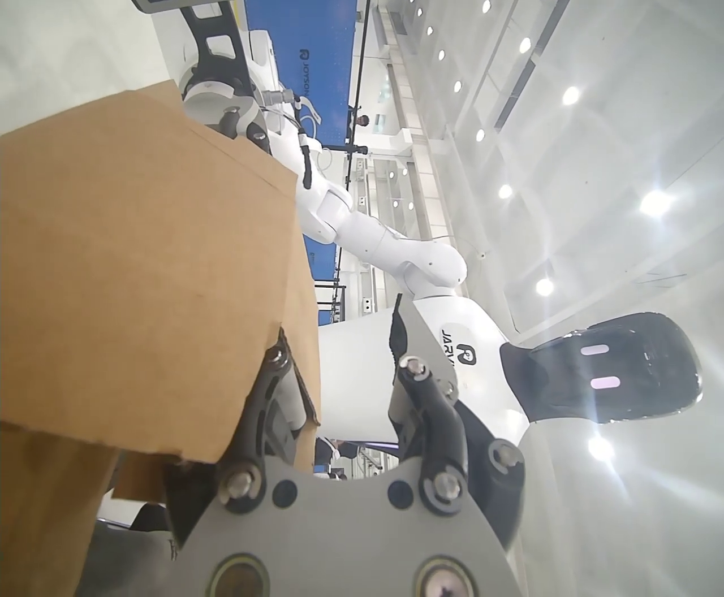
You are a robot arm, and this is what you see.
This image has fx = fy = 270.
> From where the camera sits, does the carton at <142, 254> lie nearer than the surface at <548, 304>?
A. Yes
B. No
A. Yes
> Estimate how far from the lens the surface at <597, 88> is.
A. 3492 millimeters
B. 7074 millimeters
A. 3492 millimeters
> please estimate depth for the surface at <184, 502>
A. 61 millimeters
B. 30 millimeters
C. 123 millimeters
A. 61 millimeters
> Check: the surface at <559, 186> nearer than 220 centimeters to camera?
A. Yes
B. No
B. No
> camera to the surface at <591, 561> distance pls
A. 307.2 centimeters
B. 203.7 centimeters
A. 307.2 centimeters
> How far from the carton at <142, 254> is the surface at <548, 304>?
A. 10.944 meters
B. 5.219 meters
B. 5.219 meters
